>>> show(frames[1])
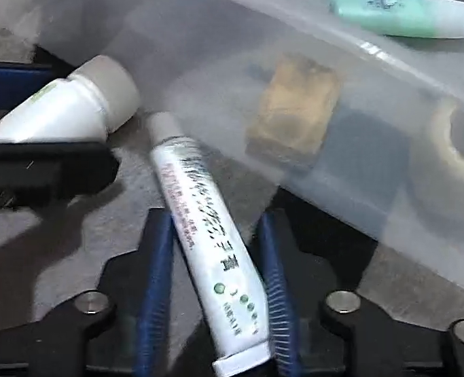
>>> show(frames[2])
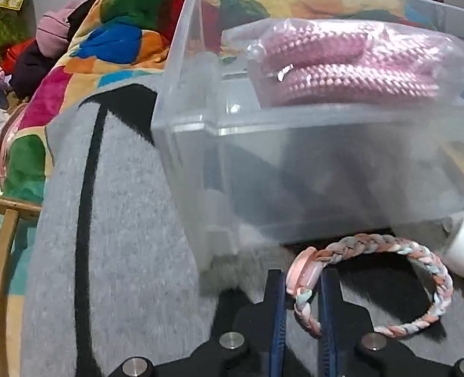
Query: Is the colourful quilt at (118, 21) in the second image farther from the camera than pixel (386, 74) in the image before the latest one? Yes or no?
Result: Yes.
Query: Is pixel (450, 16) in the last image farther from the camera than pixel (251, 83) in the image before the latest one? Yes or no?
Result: Yes.
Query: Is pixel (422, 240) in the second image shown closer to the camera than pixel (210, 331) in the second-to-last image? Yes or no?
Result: No.
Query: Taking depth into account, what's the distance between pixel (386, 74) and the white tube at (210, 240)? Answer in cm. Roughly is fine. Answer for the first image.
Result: 6 cm.
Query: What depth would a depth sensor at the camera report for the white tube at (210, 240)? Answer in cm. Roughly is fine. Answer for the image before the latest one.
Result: 11 cm.
